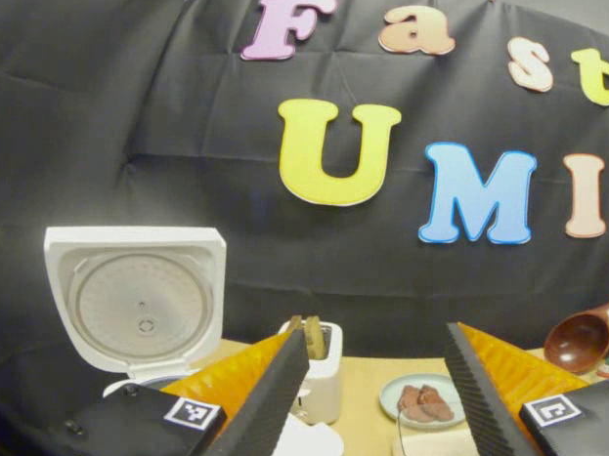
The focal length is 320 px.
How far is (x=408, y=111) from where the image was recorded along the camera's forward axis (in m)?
0.81

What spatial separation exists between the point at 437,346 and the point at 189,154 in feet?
3.31

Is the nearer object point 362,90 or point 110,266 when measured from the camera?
point 110,266

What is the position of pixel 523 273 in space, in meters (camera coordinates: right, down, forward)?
(0.621, 0.172, 0.735)

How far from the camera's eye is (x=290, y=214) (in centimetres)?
87.3

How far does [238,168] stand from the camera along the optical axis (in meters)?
0.89

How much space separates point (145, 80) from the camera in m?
0.88

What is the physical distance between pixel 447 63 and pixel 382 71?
0.692 feet

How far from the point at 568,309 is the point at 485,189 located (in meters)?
0.52

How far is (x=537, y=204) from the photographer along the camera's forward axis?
0.71 m

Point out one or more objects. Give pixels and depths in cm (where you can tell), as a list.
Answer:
- white toaster-like box (325, 374): 49.8 cm
- dark wooden spoon (582, 340)

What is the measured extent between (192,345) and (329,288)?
1.556 ft

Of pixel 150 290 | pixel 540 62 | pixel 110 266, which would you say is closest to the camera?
pixel 110 266

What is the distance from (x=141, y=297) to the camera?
0.39m

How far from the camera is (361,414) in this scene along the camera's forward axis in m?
0.55

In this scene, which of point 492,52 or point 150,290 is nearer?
point 150,290

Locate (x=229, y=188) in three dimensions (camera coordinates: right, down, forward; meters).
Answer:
(-0.225, -0.125, 0.896)

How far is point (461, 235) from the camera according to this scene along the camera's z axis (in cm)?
79.2
